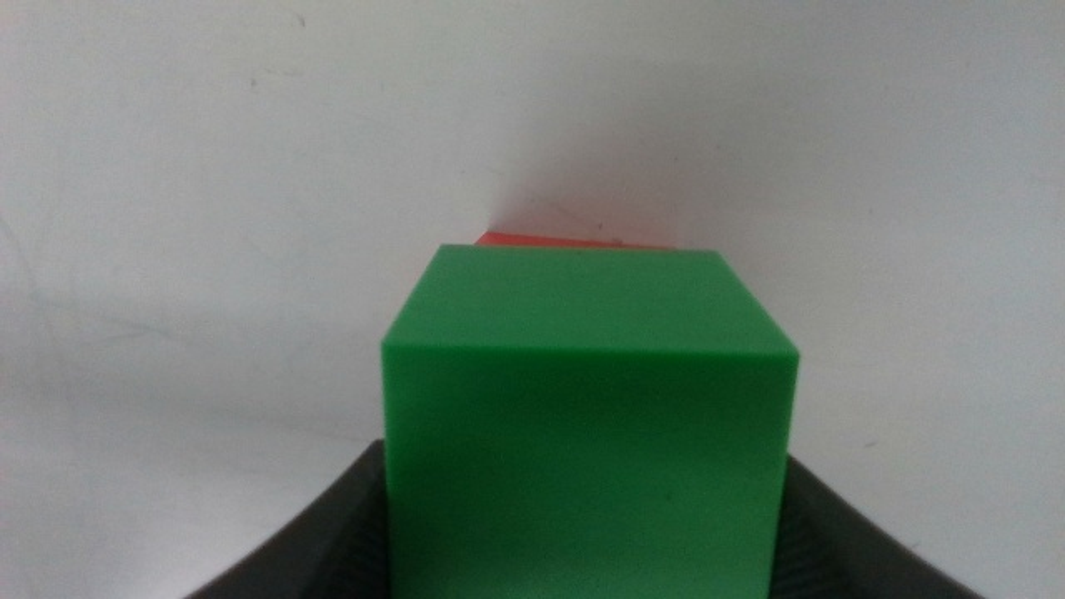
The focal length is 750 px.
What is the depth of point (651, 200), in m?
0.198
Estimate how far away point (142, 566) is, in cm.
23.5
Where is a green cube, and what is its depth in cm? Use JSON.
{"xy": [593, 365], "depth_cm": 10.0}
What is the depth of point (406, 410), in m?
0.102
